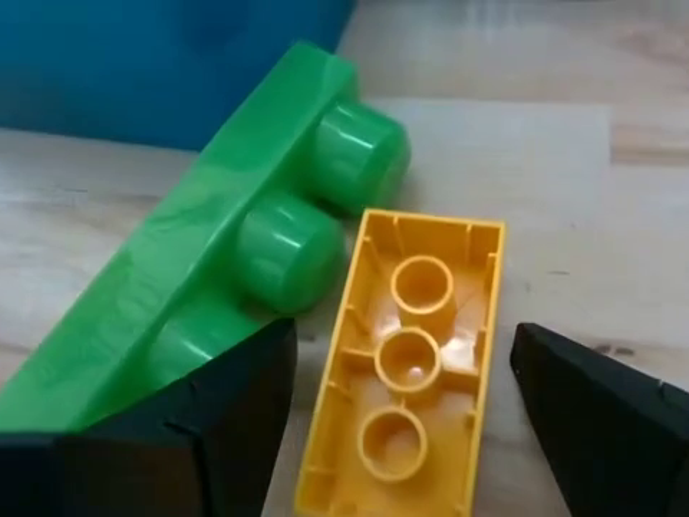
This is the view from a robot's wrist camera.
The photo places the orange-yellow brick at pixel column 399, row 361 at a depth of 9.8 cm.
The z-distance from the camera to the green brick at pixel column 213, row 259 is 9.9 cm.
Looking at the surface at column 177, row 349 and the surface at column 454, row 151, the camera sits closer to the surface at column 177, row 349.
